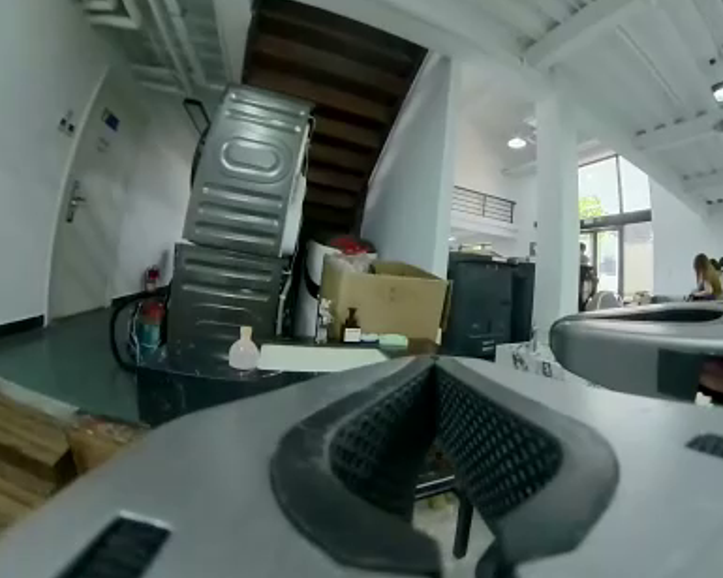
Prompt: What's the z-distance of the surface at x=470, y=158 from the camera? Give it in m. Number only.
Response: 4.16

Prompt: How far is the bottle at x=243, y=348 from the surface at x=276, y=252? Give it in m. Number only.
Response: 0.71

